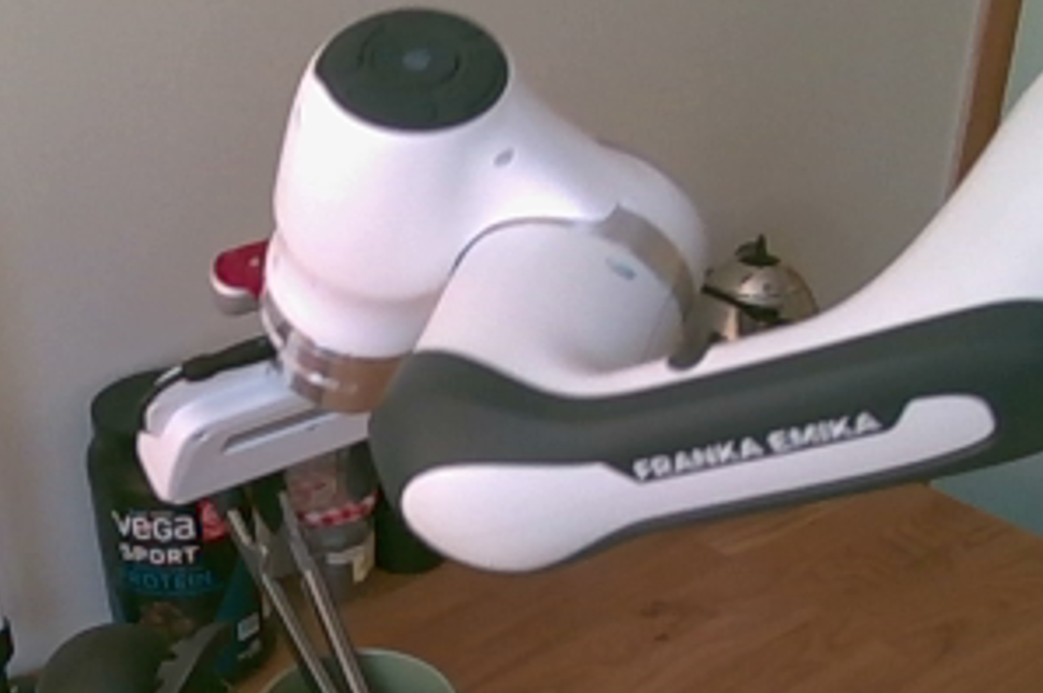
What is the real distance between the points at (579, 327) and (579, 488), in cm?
6.4
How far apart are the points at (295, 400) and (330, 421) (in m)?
0.040
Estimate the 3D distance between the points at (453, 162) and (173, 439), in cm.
20.9
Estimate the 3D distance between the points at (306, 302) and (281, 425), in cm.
9.7
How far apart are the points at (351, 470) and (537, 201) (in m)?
0.305
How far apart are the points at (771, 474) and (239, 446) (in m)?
0.294
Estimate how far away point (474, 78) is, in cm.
50.6
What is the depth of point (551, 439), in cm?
46.9
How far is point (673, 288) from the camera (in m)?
0.540
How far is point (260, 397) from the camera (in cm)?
63.9
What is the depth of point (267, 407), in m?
0.644
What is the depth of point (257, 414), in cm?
64.5
